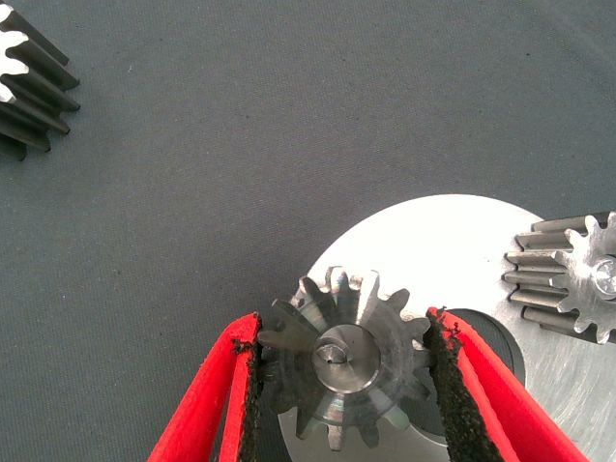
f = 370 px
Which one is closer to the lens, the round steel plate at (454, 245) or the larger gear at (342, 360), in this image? The larger gear.
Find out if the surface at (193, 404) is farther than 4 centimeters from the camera Yes.
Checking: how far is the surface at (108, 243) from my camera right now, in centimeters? 14.7 centimeters.
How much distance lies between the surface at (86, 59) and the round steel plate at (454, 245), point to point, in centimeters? 16.6 centimeters.
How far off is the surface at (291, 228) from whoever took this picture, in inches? 5.9 inches.
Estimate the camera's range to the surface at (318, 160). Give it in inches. 6.0 inches.
